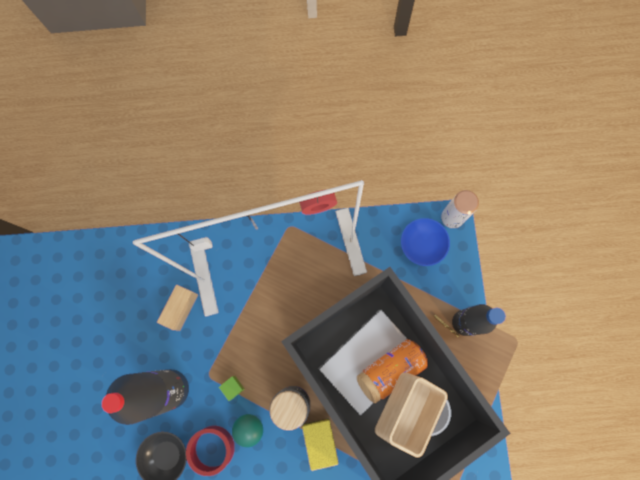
which of the bottle @ [145, 395] and the bowl @ [425, 242] does the camera see from farther away
(1) the bottle
(2) the bowl
2

which of the jar @ [391, 370] and the surface at [181, 52] does the camera see from farther away
(1) the surface at [181, 52]
(2) the jar @ [391, 370]
1

which of the surface at [270, 67] and the surface at [397, 357] does the camera see from farther away
(1) the surface at [270, 67]
(2) the surface at [397, 357]
1

which of the surface at [21, 146] and the surface at [362, 405] does the camera see from farther away
(1) the surface at [21, 146]
(2) the surface at [362, 405]
1

How far into the scene is the surface at [577, 362], counting from the camera?
(1) 13.1 ft
(2) 6.0 ft
(3) 1.2 ft
(4) 2.7 ft
2

Range to the surface at [242, 208]?
(1) 13.8 ft
(2) 6.5 ft
(3) 29.6 ft
2

